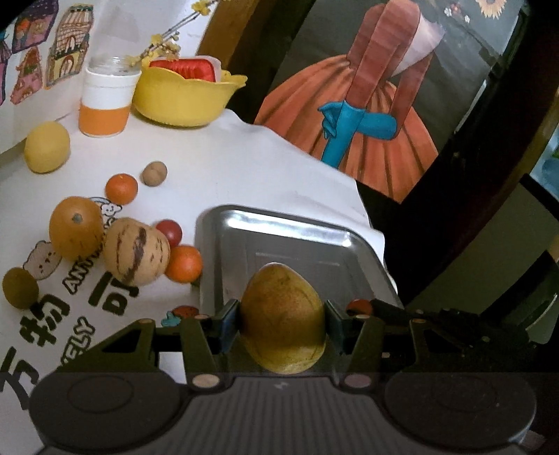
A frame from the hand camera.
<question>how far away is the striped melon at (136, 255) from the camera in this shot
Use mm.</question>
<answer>144 millimeters</answer>
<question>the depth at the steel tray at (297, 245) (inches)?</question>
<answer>11.3 inches</answer>
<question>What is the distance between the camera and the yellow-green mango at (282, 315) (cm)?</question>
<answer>12.8 centimeters</answer>
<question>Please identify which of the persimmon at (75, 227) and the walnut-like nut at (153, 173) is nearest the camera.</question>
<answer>the persimmon</answer>
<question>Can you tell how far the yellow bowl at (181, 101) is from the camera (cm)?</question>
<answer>32.4 centimeters</answer>
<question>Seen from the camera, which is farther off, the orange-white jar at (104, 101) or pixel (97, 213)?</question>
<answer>the orange-white jar at (104, 101)</answer>
